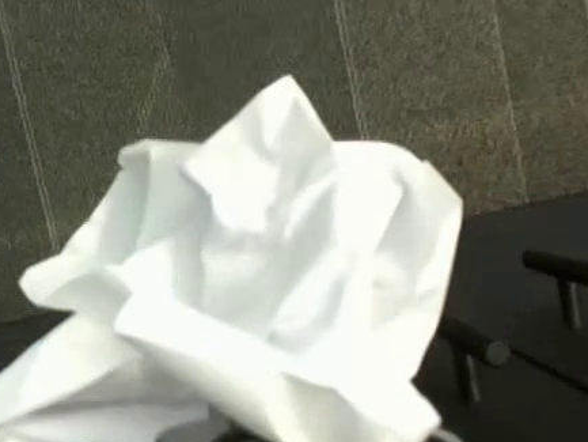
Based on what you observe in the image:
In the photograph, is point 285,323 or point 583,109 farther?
point 583,109

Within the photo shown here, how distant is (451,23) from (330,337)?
891 millimetres

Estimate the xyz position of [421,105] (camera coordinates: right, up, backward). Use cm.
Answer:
(11.7, 10.9, -100.0)

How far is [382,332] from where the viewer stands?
14.6 centimetres

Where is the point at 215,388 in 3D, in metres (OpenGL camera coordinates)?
(-0.011, -0.023, -0.136)

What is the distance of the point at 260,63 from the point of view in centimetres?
96.7

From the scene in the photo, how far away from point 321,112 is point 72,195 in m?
0.251

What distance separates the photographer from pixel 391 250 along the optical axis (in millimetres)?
152

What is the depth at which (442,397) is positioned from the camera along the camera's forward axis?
43.9 cm

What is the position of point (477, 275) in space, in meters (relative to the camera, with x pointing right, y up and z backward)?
(0.116, -0.036, -0.686)

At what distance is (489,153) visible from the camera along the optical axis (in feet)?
3.333

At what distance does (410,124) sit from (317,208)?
0.861 meters

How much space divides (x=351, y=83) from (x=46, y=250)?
0.332m

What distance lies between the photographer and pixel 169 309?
144mm

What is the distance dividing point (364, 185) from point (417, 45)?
0.863m

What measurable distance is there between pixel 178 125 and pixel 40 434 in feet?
2.682

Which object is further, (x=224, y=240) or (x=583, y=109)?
(x=583, y=109)

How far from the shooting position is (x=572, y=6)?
1.018 meters

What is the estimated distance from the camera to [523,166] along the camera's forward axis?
1.023 meters

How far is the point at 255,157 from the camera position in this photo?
160 millimetres
